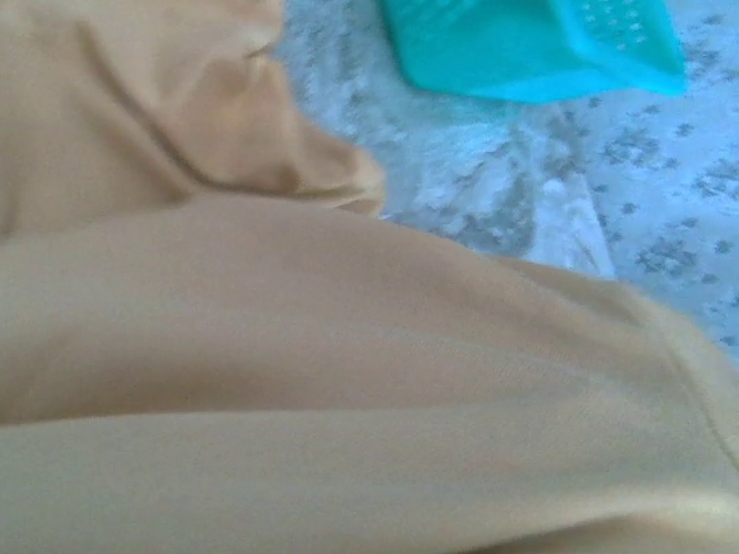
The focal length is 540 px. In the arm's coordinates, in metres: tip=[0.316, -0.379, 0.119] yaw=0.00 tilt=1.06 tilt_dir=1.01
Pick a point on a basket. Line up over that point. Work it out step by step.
Basket: pixel (509, 12)
Where the gripper would land: (93, 461)
Gap right in the image ≈ 0.137 m
Gap up in the image ≈ 0.205 m
Image right, in the arm's axes = (cos(yaw), sin(yaw)) = (cos(0.00), sin(0.00)) = (1.000, 0.000)
Image up, in the arm's axes = (-sin(yaw), cos(yaw)) = (0.000, 1.000)
Move = gap right × image right + gap up × image up = 0.137 × (1.000, 0.000) + 0.205 × (0.000, 1.000) = (0.137, 0.205) m
Target = tip + move = (0.316, -0.379) + (0.137, 0.205) = (0.453, -0.174) m
Length of the move = √(0.137² + 0.205²) = 0.247 m
Lined up before the move (within 0.02 m)? 0.247 ≥ 0.02, so no
